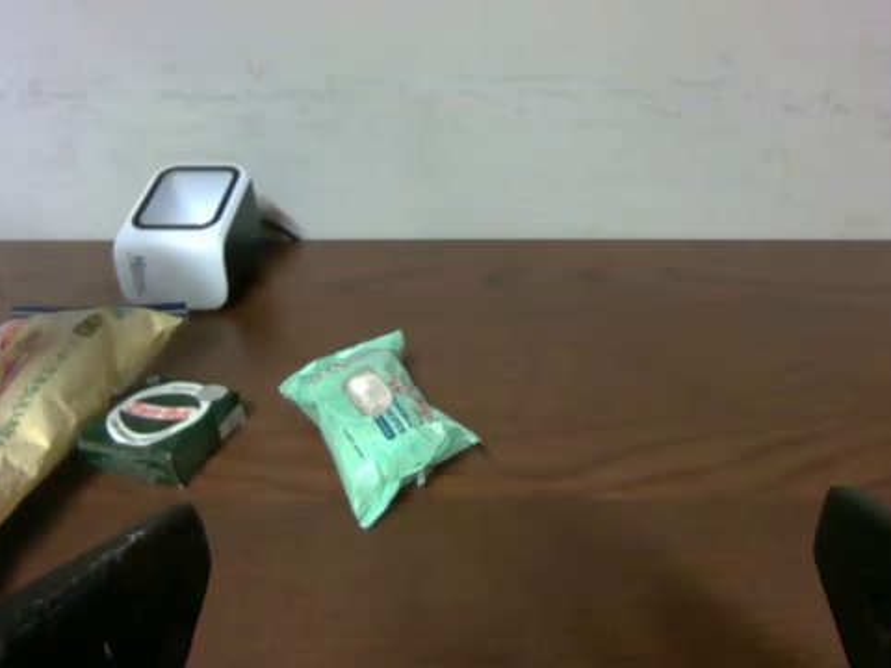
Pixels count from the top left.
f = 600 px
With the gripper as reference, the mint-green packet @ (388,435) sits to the left.
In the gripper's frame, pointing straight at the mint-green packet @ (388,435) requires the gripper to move down.
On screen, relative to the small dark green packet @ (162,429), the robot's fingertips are lower.
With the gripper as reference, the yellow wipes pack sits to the left.
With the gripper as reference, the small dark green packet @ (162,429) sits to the left.
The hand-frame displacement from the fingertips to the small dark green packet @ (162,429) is 183 mm to the left, 112 mm down and 201 mm forward.
